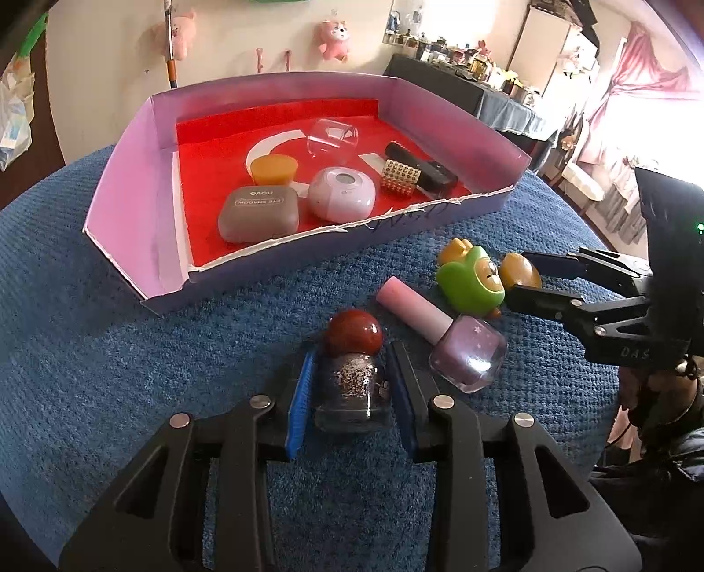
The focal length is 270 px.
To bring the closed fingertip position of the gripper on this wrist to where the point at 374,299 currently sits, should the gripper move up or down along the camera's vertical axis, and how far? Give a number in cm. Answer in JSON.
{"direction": "up", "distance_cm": 2.5}

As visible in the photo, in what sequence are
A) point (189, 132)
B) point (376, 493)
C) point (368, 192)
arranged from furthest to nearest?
point (189, 132) > point (368, 192) > point (376, 493)

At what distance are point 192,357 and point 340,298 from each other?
0.085 m

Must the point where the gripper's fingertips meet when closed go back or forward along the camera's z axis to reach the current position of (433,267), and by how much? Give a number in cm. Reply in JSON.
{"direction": "forward", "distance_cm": 4.4}

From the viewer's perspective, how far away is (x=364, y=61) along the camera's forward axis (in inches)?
45.45

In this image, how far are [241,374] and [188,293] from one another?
0.046 meters

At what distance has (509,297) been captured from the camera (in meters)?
0.154

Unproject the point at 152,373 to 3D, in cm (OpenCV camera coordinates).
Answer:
(-9.7, 4.5, 10.3)

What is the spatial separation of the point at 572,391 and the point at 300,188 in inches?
10.14

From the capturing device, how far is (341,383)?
0.100m

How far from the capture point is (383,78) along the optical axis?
0.283 meters

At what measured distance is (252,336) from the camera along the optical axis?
127mm

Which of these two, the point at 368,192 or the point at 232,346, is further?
the point at 368,192

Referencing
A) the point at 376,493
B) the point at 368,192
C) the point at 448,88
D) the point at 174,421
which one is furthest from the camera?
the point at 448,88

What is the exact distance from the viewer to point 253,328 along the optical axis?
0.130 metres

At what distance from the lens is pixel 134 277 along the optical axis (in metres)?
0.101

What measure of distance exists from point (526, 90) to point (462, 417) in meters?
1.978

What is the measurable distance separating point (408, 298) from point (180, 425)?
11.7 centimetres

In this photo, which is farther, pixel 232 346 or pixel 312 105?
pixel 312 105

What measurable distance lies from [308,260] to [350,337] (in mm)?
55

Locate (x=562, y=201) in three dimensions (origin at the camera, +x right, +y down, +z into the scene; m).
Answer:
(0.350, -0.133, 0.333)

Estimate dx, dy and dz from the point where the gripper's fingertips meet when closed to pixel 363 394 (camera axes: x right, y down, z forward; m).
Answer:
(0.006, 0.008, -0.031)

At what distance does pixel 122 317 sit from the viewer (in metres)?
0.114

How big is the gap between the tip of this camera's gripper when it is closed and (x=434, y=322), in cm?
4.5

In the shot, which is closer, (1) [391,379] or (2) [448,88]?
(1) [391,379]

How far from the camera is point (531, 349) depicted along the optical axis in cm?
15.1

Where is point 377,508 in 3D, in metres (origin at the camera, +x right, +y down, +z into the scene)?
(0.012, 0.098, 0.088)
